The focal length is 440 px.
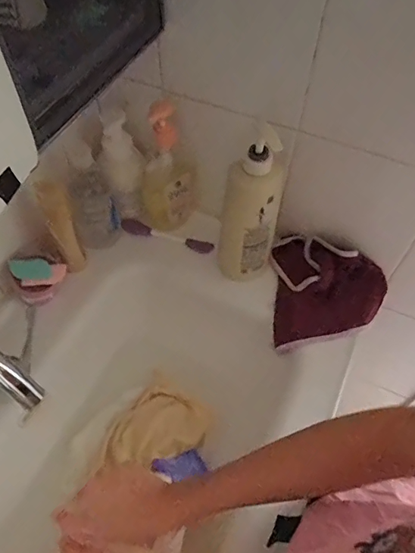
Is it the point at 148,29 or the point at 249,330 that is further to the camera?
the point at 249,330

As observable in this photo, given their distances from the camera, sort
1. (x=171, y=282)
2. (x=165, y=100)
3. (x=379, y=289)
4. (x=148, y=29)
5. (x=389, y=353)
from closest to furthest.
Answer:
1. (x=148, y=29)
2. (x=165, y=100)
3. (x=379, y=289)
4. (x=171, y=282)
5. (x=389, y=353)

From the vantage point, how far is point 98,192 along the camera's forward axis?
2.107ft

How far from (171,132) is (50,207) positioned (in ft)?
0.662

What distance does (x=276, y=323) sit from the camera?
2.160 ft

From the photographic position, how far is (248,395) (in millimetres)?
681

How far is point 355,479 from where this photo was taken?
38.5 cm

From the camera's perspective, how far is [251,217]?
1.913ft

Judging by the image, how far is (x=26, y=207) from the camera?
23.89 inches

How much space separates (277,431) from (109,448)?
0.248 meters

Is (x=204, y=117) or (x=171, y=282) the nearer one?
(x=204, y=117)

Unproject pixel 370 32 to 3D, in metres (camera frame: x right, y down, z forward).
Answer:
(0.156, -0.233, 0.414)

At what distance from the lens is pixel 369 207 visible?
2.078ft

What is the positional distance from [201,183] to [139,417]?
1.213 feet

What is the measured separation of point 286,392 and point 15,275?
1.402ft

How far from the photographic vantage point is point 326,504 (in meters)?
0.404

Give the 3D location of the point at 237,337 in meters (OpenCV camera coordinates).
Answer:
(0.047, 0.095, 0.694)

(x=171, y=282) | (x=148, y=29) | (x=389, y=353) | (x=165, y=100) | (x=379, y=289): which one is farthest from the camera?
(x=389, y=353)

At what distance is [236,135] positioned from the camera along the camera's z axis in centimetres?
61.4

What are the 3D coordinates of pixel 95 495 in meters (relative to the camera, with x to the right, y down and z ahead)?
(-0.111, 0.216, 0.444)

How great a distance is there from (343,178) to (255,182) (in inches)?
5.82

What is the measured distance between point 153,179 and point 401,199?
364 millimetres
